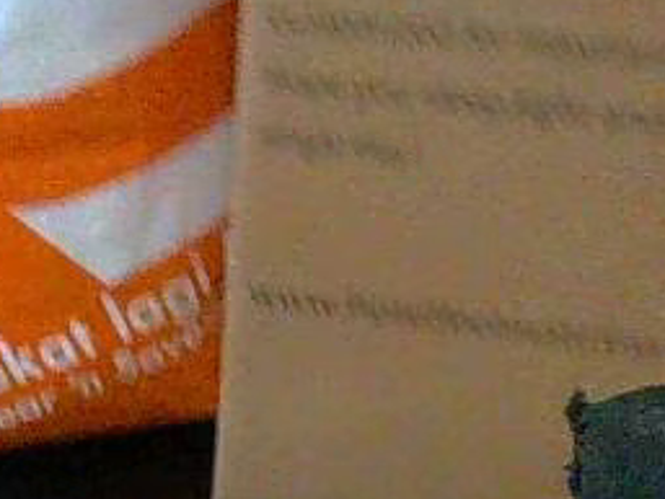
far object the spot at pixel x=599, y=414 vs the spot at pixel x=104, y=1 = The spot at pixel x=104, y=1.
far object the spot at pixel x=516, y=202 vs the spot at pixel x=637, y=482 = The spot at pixel x=516, y=202.
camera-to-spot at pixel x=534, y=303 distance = 11 inches.
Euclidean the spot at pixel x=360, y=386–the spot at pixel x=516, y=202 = 3 inches.
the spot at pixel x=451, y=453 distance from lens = 12 inches.
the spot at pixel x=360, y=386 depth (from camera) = 12 inches.
